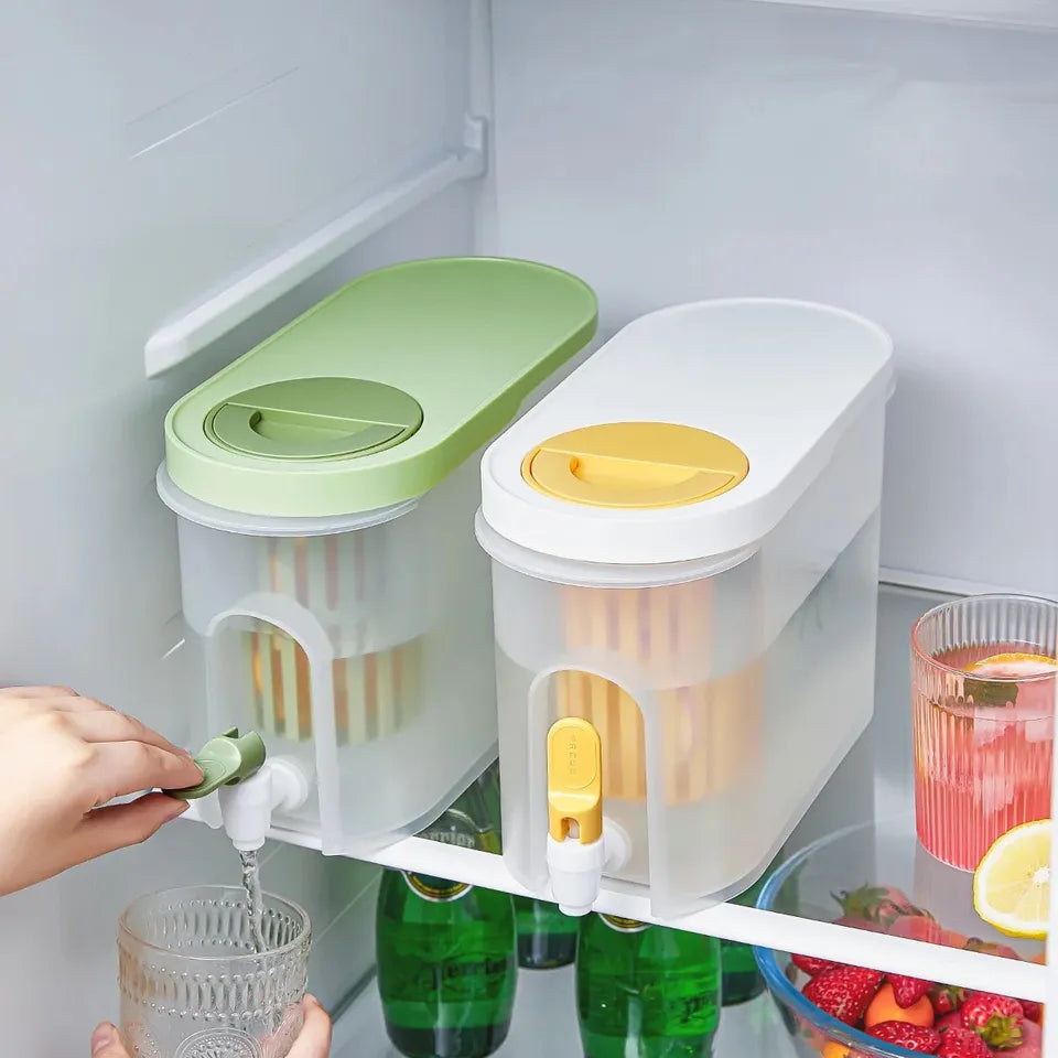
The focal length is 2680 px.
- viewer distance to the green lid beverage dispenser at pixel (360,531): 1.24 meters
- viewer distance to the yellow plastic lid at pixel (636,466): 1.20 meters
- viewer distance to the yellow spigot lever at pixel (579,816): 1.18 meters
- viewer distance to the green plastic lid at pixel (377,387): 1.30 meters
